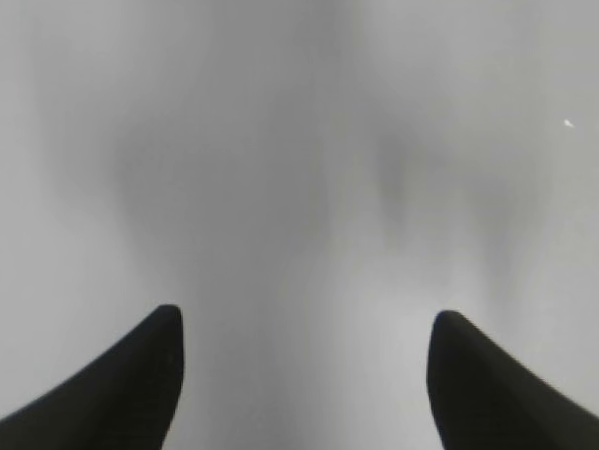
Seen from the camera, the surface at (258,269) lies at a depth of 19 cm.
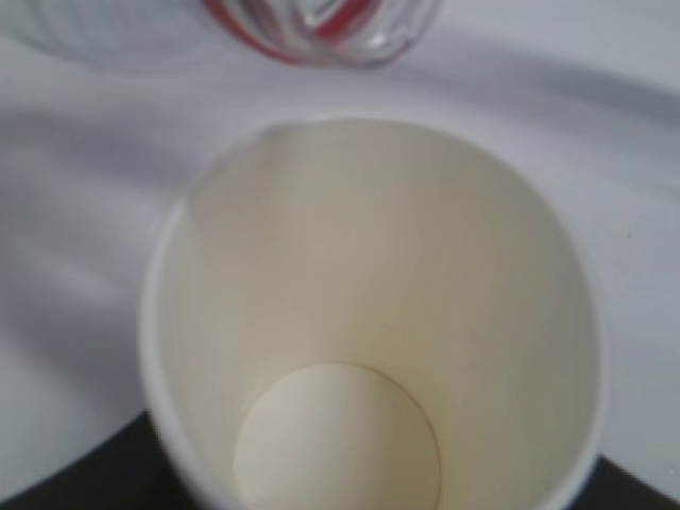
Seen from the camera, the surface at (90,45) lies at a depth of 37 cm.
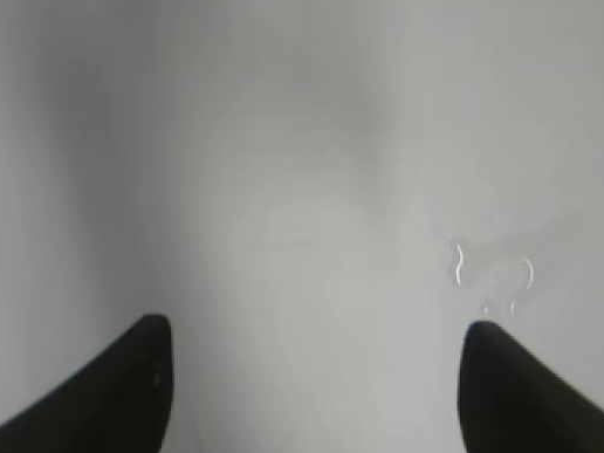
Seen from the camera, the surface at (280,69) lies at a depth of 26 cm.
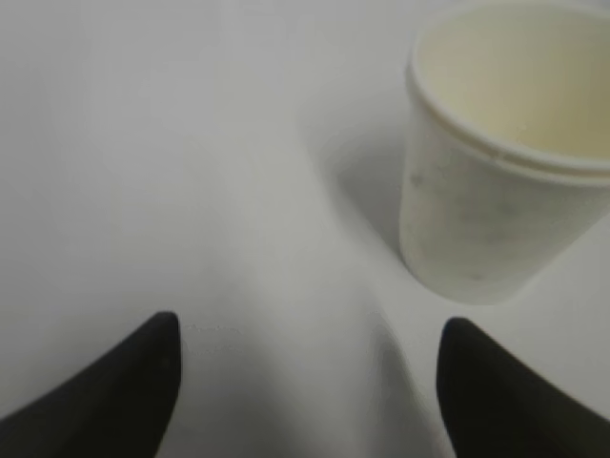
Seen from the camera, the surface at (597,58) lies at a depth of 14 cm.
